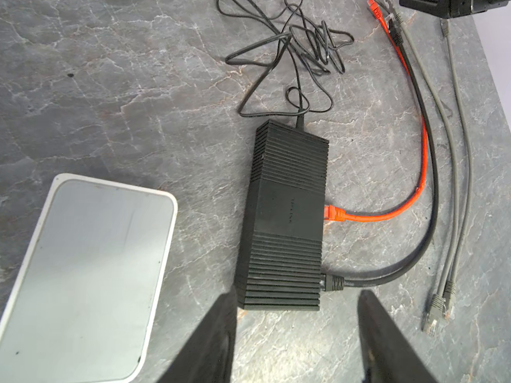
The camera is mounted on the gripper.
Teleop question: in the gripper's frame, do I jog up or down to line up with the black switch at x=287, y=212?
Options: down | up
down
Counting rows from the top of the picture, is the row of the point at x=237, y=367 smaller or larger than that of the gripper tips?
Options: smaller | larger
larger
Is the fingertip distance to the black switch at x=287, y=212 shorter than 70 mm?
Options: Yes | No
No
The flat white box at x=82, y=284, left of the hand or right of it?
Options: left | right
left
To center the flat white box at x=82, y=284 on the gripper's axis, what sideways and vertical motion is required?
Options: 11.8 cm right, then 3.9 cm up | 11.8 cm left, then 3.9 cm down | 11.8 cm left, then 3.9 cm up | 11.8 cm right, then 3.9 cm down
11.8 cm left, then 3.9 cm down
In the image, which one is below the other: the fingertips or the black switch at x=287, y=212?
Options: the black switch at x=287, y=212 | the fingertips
the fingertips
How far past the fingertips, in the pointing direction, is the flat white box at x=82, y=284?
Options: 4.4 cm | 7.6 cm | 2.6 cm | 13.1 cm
4.4 cm
